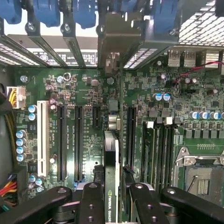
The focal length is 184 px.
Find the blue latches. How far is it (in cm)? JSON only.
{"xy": [84, 11], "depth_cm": 9.3}
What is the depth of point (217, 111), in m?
0.223
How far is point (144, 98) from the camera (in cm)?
21.9
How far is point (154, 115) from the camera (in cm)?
21.8
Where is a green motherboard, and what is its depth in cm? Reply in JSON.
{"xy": [91, 93], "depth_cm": 21.7}
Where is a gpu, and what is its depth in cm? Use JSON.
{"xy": [111, 163], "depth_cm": 12.8}
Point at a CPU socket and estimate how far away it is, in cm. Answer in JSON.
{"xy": [202, 179], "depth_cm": 22.9}
